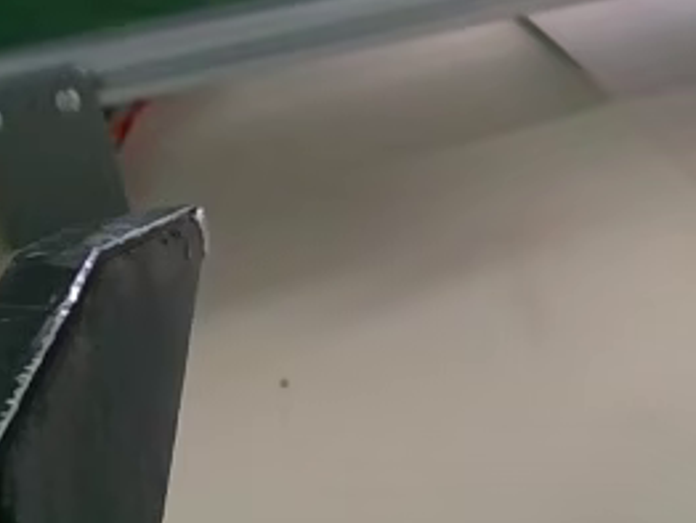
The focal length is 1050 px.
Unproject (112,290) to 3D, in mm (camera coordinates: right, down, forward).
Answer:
(-17, 2, 79)

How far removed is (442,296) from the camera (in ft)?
1.06

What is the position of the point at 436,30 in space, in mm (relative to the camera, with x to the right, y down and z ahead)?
(29, -75, 336)

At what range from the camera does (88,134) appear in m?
0.32

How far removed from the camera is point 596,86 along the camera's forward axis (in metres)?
0.40

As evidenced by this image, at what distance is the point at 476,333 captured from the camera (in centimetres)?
31.1

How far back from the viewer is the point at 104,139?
0.32 m

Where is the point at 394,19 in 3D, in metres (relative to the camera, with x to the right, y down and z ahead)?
(0.015, -0.076, 0.325)

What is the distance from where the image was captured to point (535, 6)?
0.34 m

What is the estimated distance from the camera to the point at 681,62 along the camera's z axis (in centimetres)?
41.1

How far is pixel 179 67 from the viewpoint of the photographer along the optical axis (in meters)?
0.31

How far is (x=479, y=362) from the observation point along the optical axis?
30.3 cm
